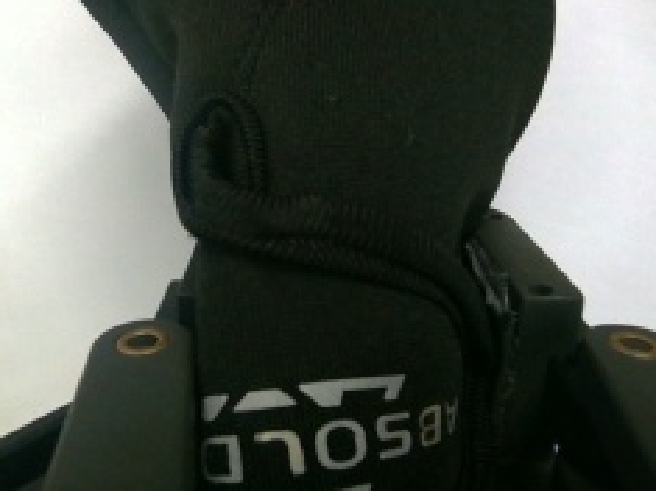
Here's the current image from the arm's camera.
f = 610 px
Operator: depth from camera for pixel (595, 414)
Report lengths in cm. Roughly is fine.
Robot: Approx. 7 centimeters.
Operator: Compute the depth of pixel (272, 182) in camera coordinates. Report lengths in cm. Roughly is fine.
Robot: Approx. 8 centimeters.
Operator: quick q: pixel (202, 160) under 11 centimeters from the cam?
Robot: Yes.
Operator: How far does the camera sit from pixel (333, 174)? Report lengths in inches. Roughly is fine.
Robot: Approx. 3 inches.
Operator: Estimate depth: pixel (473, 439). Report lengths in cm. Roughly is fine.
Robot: Approx. 8 centimeters.
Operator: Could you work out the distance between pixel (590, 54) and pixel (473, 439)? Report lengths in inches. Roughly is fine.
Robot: Approx. 8 inches.
